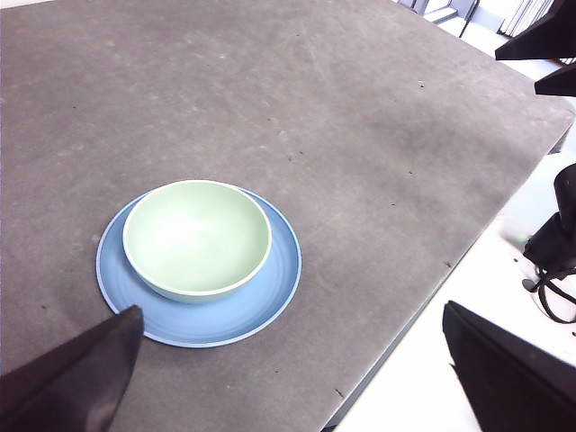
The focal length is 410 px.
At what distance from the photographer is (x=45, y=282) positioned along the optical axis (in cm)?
39.1

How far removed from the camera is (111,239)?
42.2 centimetres

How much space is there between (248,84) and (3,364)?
0.506 meters

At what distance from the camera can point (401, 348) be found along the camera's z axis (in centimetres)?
42.4

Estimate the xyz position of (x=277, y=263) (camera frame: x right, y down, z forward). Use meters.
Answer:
(-0.019, 0.051, 0.445)

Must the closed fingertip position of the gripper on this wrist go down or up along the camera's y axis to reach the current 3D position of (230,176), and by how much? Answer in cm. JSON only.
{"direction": "up", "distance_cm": 8.1}

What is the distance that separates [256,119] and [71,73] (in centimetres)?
27.6

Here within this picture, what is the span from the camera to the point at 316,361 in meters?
0.394

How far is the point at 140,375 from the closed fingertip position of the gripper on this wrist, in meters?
0.288

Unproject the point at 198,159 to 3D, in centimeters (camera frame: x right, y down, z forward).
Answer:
(-12.6, -7.5, 53.6)

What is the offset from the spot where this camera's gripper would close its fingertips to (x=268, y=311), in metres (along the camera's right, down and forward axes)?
(-0.027, 0.065, 0.282)

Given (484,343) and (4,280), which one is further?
(4,280)

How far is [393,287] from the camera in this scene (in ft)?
1.532

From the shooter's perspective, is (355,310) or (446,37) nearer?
(355,310)

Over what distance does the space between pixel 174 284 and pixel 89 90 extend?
1.139 ft

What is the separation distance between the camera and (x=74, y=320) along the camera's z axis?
0.373 meters

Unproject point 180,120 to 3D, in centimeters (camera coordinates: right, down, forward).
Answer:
(-16.2, -13.7, 58.1)

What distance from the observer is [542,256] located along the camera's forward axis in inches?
20.19

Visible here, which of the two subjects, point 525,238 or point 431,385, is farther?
point 525,238

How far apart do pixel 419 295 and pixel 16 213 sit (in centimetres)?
44.6

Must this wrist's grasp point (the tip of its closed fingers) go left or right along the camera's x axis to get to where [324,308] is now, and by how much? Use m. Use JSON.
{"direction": "right", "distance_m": 0.030}

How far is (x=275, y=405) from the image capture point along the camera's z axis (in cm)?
36.1

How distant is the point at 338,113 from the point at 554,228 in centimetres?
35.0

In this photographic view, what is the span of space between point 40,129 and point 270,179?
0.294 metres

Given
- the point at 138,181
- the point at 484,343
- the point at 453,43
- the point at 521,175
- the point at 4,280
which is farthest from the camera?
the point at 453,43

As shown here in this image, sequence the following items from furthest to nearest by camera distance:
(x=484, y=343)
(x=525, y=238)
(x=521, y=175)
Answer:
(x=521, y=175)
(x=525, y=238)
(x=484, y=343)

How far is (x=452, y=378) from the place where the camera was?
412mm
